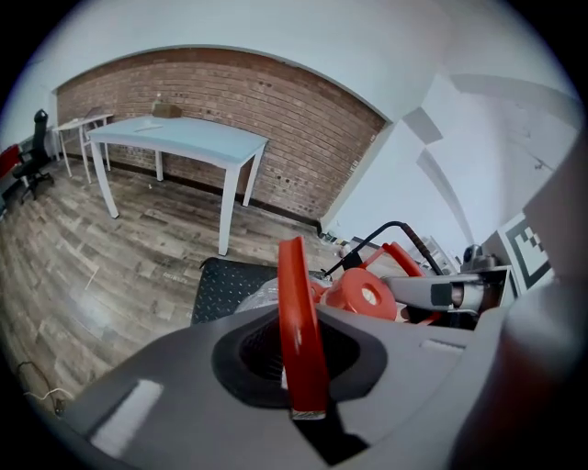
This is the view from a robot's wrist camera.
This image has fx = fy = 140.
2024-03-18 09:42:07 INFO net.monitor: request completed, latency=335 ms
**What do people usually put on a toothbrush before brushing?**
Toothpaste

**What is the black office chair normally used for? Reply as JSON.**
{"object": "office chair", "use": "sitting at a desk"}

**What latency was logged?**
The logged latency was 335 ms.

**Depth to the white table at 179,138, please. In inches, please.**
18.3

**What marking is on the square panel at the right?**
It has a blocky black-and-white pattern, like a printed visual marker.

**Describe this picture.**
A wide-angle view of a room with white tables, a far wall of brick and a wood-look floor, with red and black items close to the camera.

